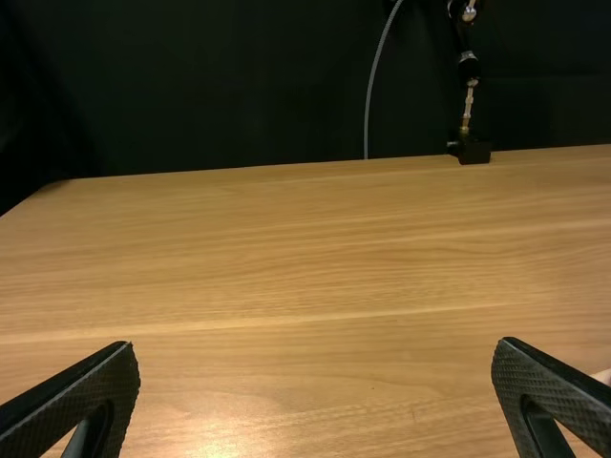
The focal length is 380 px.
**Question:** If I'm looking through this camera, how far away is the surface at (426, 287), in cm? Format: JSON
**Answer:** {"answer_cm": 33.5}

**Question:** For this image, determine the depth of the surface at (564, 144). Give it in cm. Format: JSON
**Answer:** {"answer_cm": 72.1}

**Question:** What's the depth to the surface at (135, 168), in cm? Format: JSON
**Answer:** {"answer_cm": 69.7}

